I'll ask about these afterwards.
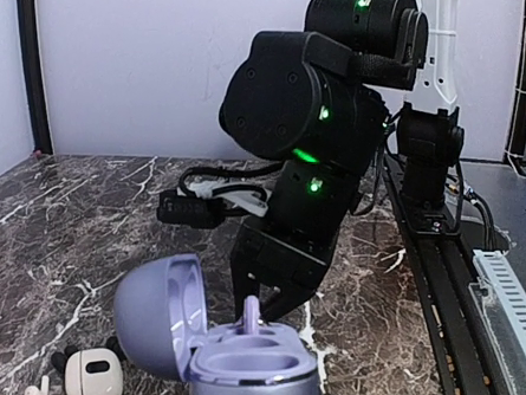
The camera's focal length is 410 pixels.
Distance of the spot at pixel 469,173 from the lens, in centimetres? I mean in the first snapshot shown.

around 67.0 cm

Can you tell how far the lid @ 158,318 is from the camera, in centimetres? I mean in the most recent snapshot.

around 8.6 cm

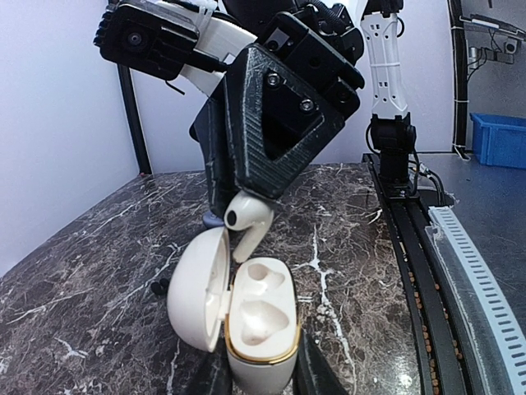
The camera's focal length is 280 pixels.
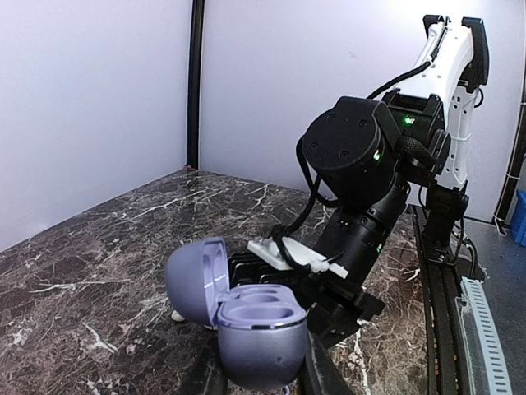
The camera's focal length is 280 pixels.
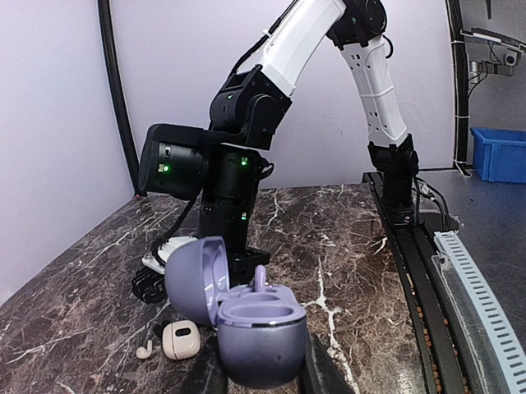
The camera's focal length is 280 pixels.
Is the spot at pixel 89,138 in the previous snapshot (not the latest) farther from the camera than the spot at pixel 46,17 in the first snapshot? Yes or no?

no

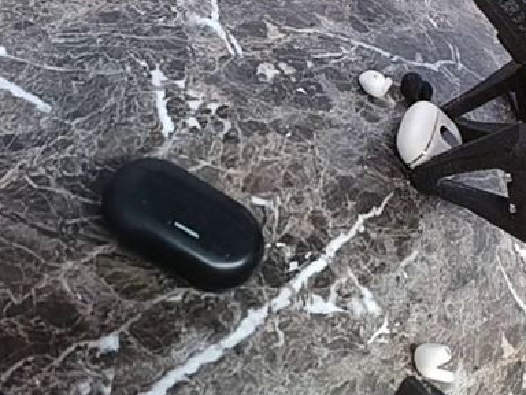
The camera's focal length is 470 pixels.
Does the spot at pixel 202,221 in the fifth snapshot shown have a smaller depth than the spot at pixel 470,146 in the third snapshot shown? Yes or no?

yes

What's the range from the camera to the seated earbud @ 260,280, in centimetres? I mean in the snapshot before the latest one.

around 10.6 cm

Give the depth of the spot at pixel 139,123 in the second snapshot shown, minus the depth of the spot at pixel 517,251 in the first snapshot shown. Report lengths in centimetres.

45.0 cm

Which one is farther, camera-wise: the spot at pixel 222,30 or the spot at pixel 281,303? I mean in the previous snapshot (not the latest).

the spot at pixel 222,30

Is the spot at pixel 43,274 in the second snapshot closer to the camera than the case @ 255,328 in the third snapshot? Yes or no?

no

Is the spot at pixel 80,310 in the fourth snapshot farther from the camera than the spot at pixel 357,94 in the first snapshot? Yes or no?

yes

